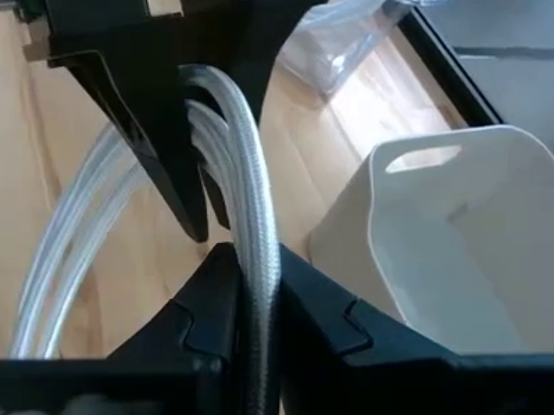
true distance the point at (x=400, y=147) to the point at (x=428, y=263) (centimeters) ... 10.2
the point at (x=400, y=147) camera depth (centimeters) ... 24.3
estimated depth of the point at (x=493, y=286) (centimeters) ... 32.0
